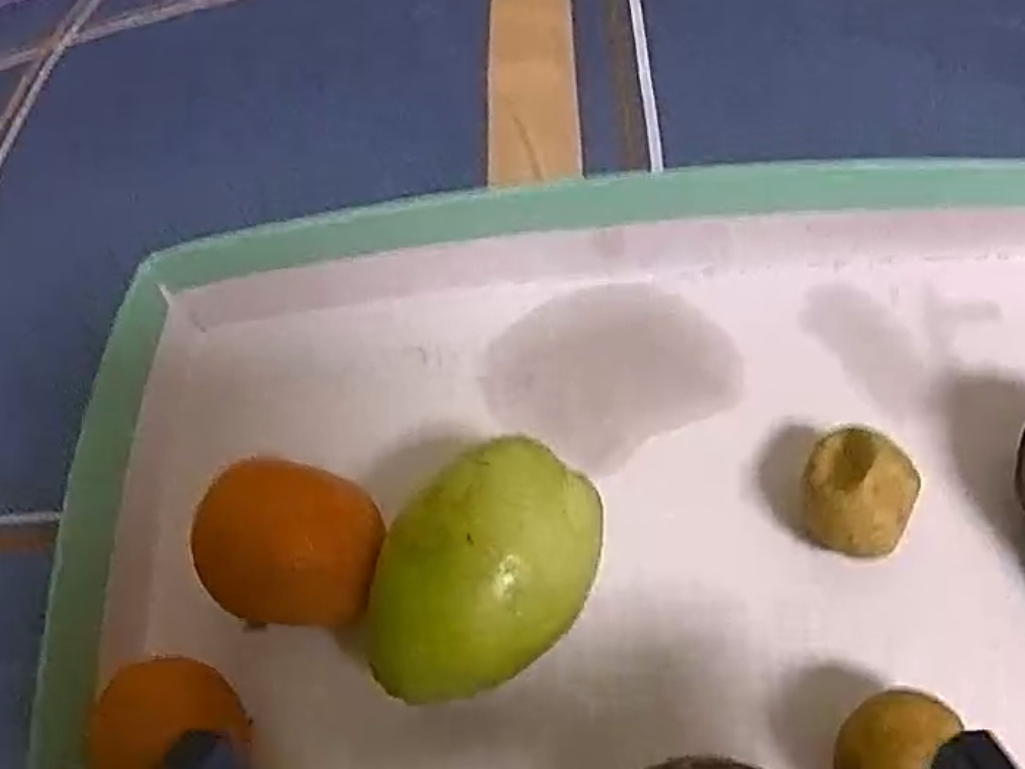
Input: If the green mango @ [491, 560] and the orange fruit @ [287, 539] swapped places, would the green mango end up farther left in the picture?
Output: yes
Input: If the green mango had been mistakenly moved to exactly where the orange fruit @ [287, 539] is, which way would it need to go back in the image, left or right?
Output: right
